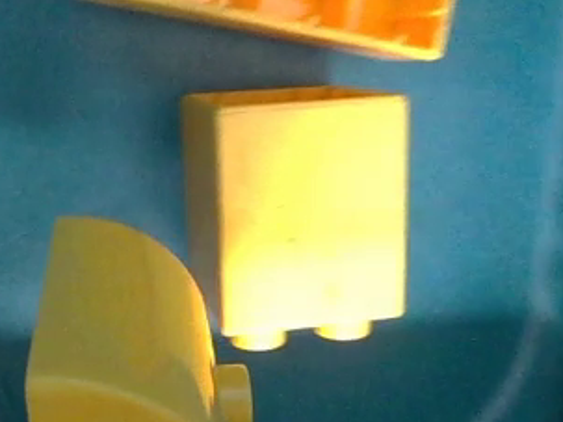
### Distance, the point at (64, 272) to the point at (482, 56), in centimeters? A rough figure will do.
Approximately 11 cm.

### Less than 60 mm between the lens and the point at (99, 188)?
No

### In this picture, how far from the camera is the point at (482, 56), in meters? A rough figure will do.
The depth is 0.16 m.

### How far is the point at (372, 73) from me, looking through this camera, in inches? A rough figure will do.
Somewhere near 6 in.

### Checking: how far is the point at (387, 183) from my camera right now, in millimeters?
The depth is 124 mm.

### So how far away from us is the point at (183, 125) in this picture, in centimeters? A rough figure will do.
Around 14 cm.

